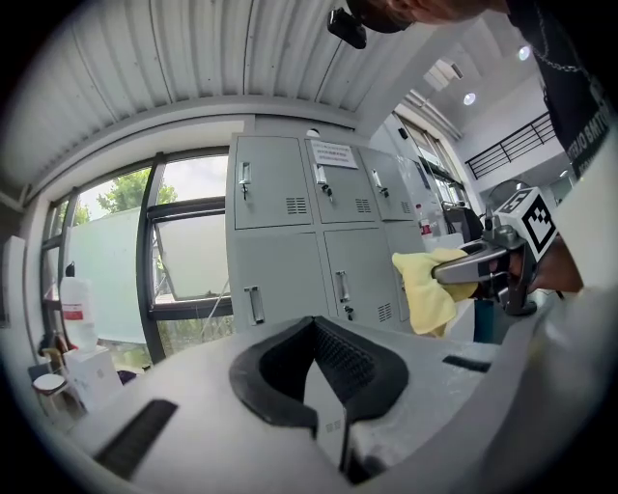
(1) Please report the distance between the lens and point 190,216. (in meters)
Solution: 1.06
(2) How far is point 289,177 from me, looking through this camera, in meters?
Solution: 0.52
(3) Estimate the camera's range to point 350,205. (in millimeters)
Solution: 571
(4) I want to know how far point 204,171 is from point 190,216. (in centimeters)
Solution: 52
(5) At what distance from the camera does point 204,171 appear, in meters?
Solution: 1.20
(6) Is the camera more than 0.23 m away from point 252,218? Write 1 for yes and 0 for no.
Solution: 1
